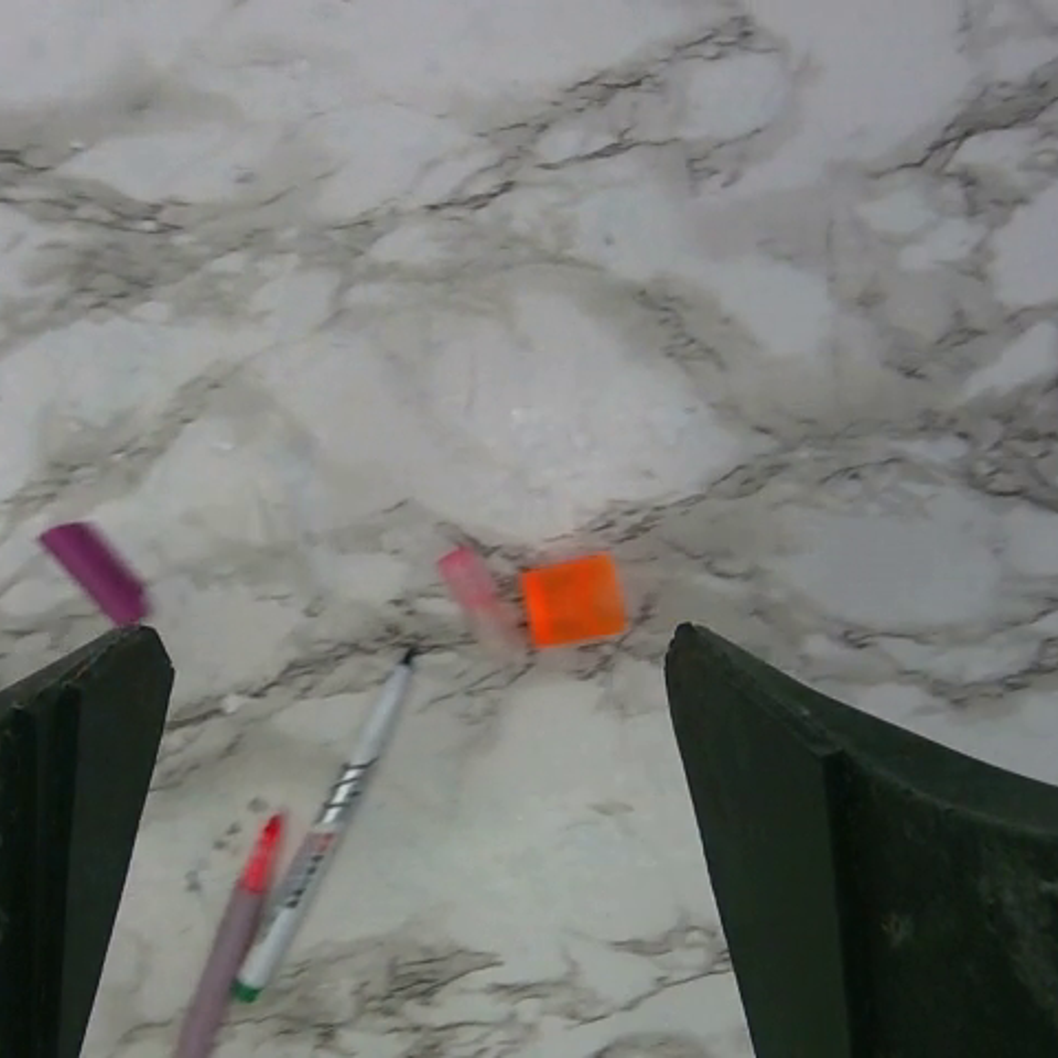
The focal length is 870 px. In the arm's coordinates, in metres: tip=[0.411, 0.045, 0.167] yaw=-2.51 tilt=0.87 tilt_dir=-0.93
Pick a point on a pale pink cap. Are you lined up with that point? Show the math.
Pale pink cap: pixel (474, 591)
Going straight down, the gripper lands at: (435, 594)
Gap right in the picture: about 0.014 m
Gap up in the picture: about 0.001 m
Picture right, in the arm's axes = (cos(yaw), sin(yaw)) = (cos(-2.51), sin(-2.51)) = (-0.807, -0.590)
Picture up, in the arm's axes = (-sin(yaw), cos(yaw)) = (0.590, -0.807)
Move = gap right * picture right + gap up * picture up = 0.014 * (-0.807, -0.590) + 0.001 * (0.590, -0.807) = (-0.011, -0.009) m
Target = tip + move = (0.411, 0.045) + (-0.011, -0.009) = (0.400, 0.036) m
Length of the move = sqrt((-0.011)^2 + (-0.009)^2) = 0.014 m
Lined up (within 0.02 m)? 0.014 < 0.02, so yes
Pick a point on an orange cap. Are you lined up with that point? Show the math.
Orange cap: pixel (574, 598)
Going straight down, the gripper lands at: (435, 594)
Gap right in the picture: about 0.046 m
Gap up in the picture: about -0.001 m
Picture right, in the arm's axes = (cos(yaw), sin(yaw)) = (cos(-2.51), sin(-2.51)) = (-0.807, -0.590)
Picture up, in the arm's axes = (-sin(yaw), cos(yaw)) = (0.590, -0.807)
Move = gap right * picture right + gap up * picture up = 0.046 * (-0.807, -0.590) + (-0.001) * (0.590, -0.807) = (-0.038, -0.026) m
Target = tip + move = (0.411, 0.045) + (-0.038, -0.026) = (0.373, 0.019) m
Length of the move = sqrt((-0.038)^2 + (-0.026)^2) = 0.046 m
Lined up (within 0.02 m)? 0.046 >= 0.02, so no
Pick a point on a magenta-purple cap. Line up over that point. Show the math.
Magenta-purple cap: pixel (93, 571)
Going straight down, the gripper lands at: (435, 594)
Gap right in the picture: about -0.113 m
Gap up in the picture: about 0.010 m
Picture right, in the arm's axes = (cos(yaw), sin(yaw)) = (cos(-2.51), sin(-2.51)) = (-0.807, -0.590)
Picture up, in the arm's axes = (-sin(yaw), cos(yaw)) = (0.590, -0.807)
Move = gap right * picture right + gap up * picture up = -0.113 * (-0.807, -0.590) + 0.010 * (0.590, -0.807) = (0.097, 0.059) m
Target = tip + move = (0.411, 0.045) + (0.097, 0.059) = (0.508, 0.104) m
Length of the move = sqrt(0.097^2 + 0.059^2) = 0.114 m
Lined up before the move (within 0.02 m)? 0.114 >= 0.02, so no
